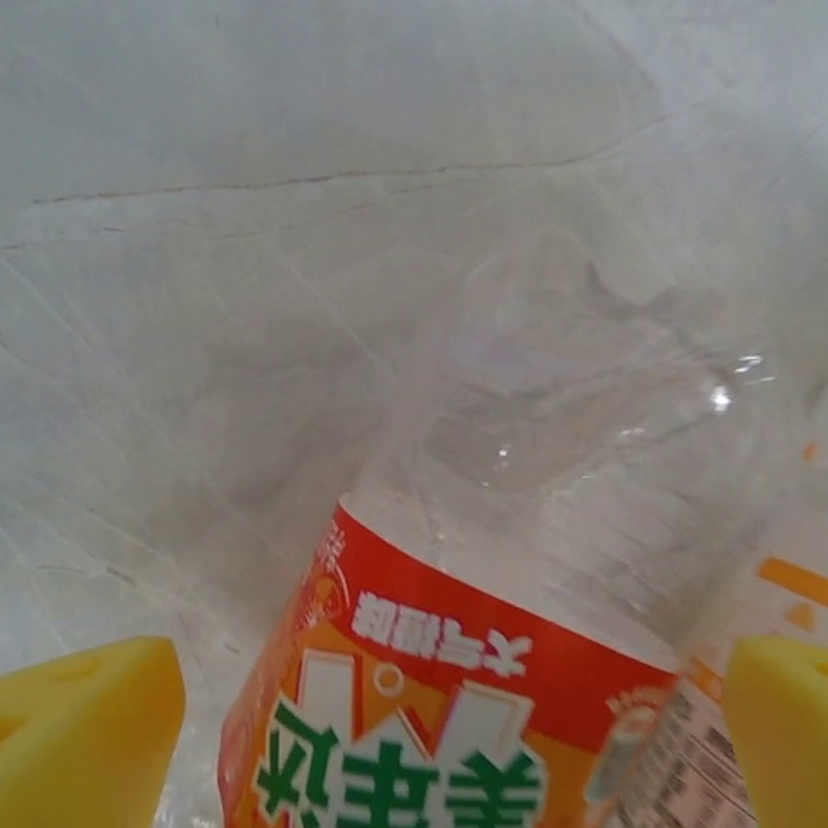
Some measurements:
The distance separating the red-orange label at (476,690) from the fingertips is 0.020 m.
